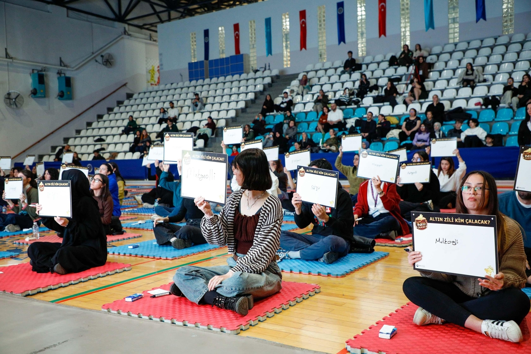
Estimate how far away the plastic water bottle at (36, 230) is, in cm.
695.3
